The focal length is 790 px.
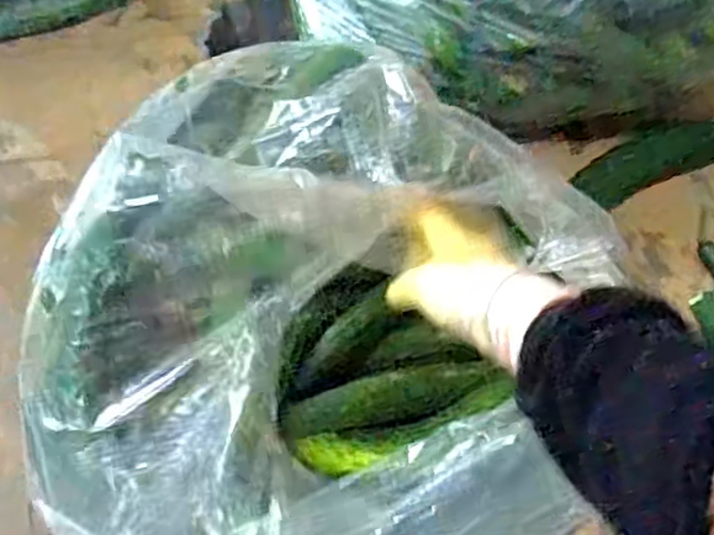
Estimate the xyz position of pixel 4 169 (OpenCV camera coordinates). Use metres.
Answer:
(-0.349, -0.097, 0.797)

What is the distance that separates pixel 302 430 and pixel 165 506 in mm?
106

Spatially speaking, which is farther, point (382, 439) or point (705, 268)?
point (705, 268)

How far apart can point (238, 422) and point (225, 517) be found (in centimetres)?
5.9

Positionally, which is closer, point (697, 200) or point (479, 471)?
point (479, 471)

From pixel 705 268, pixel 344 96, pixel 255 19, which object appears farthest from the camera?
pixel 255 19

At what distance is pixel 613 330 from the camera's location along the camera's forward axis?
0.38m

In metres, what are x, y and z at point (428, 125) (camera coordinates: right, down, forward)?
(0.057, -0.113, 0.632)

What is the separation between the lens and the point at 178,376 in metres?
0.54

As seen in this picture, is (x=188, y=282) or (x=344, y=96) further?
(x=344, y=96)

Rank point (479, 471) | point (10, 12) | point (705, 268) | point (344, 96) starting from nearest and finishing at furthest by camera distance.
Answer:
point (479, 471), point (344, 96), point (705, 268), point (10, 12)

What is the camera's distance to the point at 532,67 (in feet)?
2.35

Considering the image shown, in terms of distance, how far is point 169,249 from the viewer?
53.3 centimetres

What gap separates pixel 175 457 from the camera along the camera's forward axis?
1.696ft

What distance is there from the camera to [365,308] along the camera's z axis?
1.964 feet

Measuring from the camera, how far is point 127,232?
528 millimetres

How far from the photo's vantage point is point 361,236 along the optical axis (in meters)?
0.57

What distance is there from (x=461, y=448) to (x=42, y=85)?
616mm

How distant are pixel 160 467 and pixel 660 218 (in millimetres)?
532

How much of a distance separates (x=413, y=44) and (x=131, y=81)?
0.34m

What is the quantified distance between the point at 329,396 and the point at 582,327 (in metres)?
0.24

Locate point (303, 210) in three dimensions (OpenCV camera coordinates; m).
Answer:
(-0.037, -0.040, 0.552)

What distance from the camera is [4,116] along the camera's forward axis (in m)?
0.84
